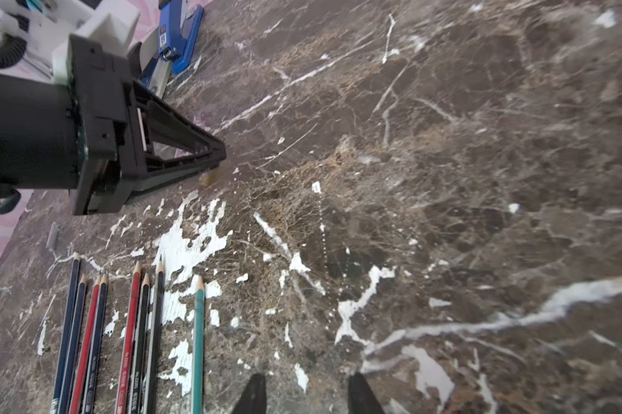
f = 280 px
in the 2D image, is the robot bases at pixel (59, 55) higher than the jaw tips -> yes
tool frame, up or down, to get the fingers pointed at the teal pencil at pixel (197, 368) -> down
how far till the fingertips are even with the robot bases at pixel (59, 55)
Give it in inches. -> 4.7 in
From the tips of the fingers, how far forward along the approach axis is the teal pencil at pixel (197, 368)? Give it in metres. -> 0.073 m
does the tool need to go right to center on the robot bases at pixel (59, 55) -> no
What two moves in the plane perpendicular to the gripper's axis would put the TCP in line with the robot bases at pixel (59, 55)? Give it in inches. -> 5.5 in left and 3.9 in up
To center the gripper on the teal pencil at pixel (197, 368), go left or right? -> left
